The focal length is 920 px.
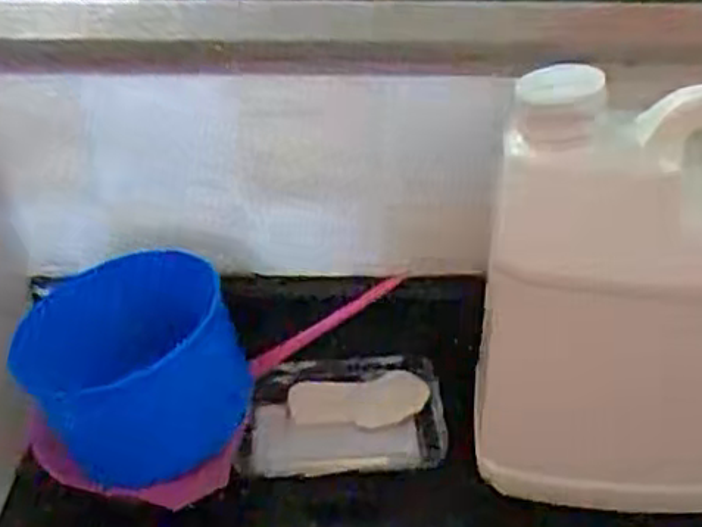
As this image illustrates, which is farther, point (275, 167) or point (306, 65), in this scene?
point (275, 167)

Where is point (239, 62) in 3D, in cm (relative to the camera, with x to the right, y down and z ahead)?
(-5.5, -9.9, 45.8)

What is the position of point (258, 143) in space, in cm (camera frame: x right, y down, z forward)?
(-4.9, -6.3, 49.1)

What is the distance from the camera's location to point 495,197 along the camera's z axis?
0.405 m

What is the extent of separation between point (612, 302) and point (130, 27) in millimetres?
257

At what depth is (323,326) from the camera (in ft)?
1.714

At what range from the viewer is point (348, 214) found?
52.2cm

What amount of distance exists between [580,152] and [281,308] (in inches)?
8.20

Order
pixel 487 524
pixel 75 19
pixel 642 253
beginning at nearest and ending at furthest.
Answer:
1. pixel 642 253
2. pixel 75 19
3. pixel 487 524

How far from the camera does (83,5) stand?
43.0 cm

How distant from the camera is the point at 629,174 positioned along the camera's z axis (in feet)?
1.263

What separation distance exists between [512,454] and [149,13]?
27.7cm

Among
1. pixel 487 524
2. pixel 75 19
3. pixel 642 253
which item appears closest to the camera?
pixel 642 253

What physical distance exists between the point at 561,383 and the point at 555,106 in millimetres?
137

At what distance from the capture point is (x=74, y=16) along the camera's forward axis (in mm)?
436

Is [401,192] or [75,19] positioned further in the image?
[401,192]

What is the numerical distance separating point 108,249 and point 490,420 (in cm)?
23.5

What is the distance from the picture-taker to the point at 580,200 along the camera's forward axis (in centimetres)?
39.2

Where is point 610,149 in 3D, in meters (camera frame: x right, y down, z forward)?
(0.110, -0.048, 0.385)

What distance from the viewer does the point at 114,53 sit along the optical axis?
1.484 feet

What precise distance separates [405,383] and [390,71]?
0.621ft

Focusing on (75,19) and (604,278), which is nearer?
(604,278)

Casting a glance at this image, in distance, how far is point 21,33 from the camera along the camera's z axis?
1.461 ft
